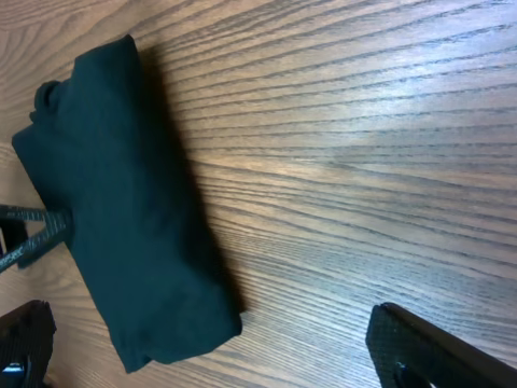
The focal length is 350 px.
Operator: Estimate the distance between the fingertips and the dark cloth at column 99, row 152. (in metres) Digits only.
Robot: 0.195
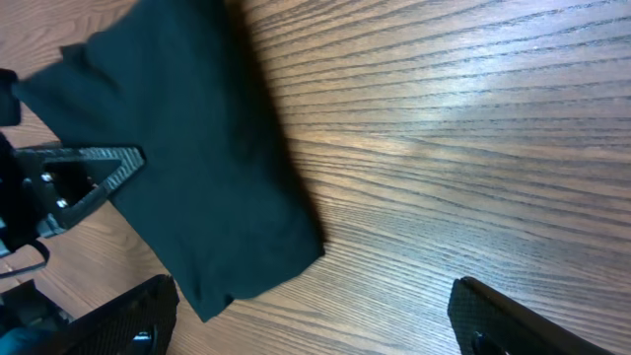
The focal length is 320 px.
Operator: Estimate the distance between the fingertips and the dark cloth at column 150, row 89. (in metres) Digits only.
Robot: 0.210
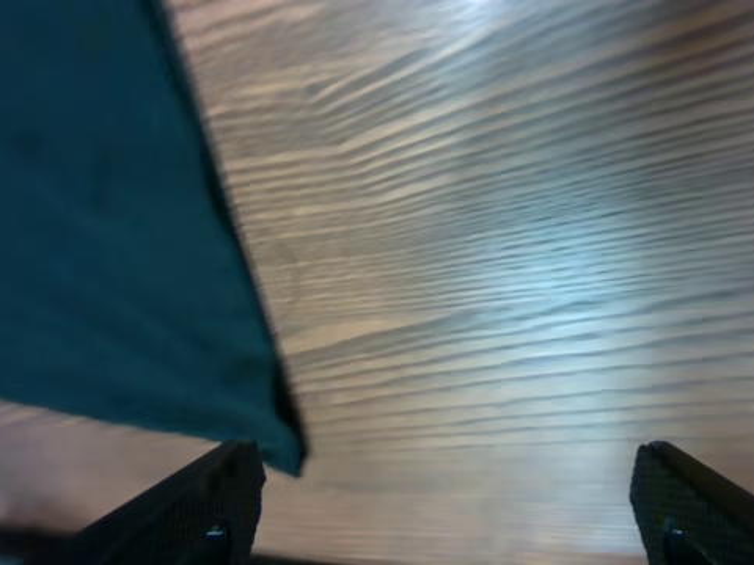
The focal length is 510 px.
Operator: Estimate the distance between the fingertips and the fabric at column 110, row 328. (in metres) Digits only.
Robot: 0.235
